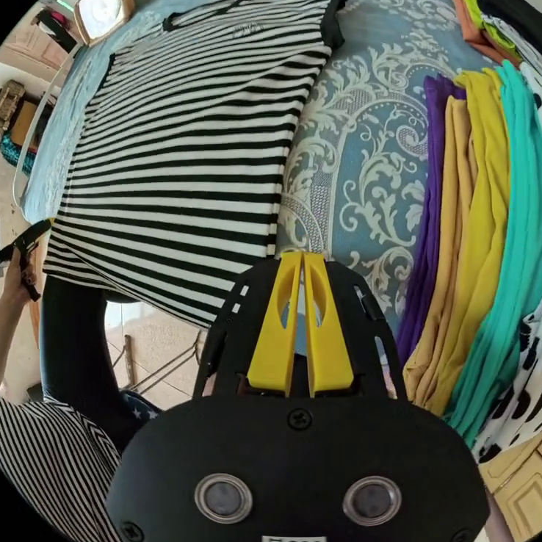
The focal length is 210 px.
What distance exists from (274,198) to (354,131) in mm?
121

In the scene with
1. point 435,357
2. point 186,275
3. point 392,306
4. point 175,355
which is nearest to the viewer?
point 435,357

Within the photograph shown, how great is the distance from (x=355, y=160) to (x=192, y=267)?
22.5 cm

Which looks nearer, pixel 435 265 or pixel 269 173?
pixel 435 265

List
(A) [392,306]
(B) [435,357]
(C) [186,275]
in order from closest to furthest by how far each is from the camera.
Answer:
1. (B) [435,357]
2. (A) [392,306]
3. (C) [186,275]

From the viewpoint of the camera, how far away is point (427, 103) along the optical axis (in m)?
0.140

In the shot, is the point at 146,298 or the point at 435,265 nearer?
the point at 435,265

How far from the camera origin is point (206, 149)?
0.764 feet

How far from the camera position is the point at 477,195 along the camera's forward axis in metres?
0.113

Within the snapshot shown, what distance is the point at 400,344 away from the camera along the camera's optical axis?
17.5 cm

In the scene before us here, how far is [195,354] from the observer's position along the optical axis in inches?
37.92

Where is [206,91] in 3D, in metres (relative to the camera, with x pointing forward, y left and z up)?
(0.231, 0.107, 0.263)

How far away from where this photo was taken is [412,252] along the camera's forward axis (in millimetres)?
179

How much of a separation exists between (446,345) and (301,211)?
19.6 cm

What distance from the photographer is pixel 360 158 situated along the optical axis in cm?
18.7

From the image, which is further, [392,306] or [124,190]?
[124,190]

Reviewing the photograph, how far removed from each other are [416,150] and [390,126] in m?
0.041

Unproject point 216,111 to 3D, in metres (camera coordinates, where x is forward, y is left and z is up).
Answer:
(0.222, 0.081, 0.208)

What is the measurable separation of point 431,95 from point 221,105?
26.5 cm

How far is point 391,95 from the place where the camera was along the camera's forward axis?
16.5cm

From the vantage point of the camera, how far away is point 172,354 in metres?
1.020

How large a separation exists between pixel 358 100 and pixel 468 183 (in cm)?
16.0

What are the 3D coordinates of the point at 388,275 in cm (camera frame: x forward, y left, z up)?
(18.7, -11.9, -0.5)
